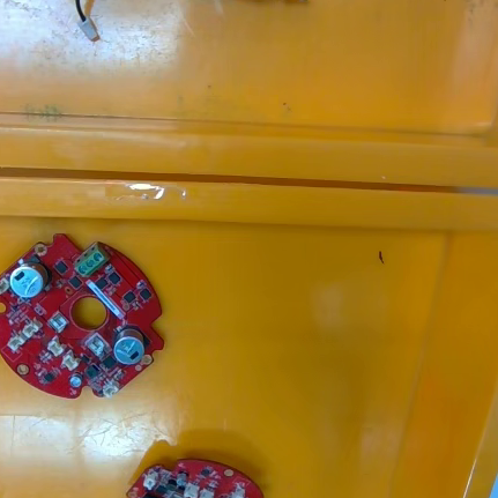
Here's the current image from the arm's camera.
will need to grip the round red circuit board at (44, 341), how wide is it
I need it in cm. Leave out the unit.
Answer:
9.1
